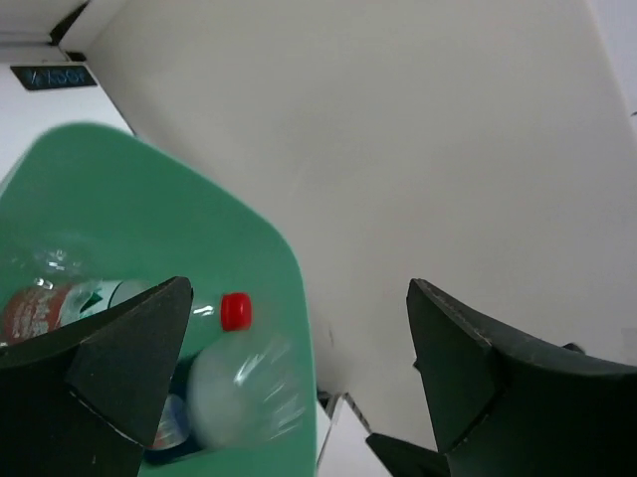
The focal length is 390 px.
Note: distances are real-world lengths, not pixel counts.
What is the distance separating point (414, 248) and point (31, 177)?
0.491 metres

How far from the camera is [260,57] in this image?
52.5 centimetres

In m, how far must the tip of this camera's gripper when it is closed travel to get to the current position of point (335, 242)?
0.476

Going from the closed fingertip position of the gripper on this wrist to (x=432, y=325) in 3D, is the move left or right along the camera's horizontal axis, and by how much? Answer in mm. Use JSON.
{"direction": "right", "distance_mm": 42}

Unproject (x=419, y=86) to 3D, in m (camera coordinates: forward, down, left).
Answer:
(0.483, -0.193, -0.135)

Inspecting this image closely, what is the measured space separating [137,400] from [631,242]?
59.2 centimetres

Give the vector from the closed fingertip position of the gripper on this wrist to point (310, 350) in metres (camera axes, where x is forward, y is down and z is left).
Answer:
(0.141, 0.064, -0.005)

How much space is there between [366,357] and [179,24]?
61.2 cm

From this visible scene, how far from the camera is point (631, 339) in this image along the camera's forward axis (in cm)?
53.7

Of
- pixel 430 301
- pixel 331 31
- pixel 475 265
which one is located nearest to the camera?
pixel 430 301

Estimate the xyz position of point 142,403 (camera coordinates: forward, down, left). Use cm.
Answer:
(11.0, 4.6, 4.8)

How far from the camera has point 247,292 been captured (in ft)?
1.077

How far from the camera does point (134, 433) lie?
0.105 m

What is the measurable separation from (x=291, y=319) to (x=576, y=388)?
0.859 ft

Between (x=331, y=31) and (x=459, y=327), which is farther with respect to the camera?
(x=331, y=31)

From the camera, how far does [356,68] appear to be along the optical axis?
1.624ft

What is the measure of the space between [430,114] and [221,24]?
0.992ft

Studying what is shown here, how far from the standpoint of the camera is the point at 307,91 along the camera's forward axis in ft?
1.733

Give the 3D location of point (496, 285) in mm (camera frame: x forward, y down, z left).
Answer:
(570, 64, -271)

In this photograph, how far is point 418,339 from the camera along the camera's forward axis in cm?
13.3

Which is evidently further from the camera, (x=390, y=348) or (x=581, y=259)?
(x=390, y=348)

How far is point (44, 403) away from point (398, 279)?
579mm

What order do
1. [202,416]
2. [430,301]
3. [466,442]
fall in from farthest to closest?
[202,416] > [430,301] > [466,442]

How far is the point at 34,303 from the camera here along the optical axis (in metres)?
0.290

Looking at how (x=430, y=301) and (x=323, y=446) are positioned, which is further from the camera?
(x=323, y=446)

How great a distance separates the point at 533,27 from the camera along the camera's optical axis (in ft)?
1.383

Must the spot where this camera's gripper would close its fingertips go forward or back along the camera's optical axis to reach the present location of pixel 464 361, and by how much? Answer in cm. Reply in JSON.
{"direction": "back", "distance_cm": 5.7}
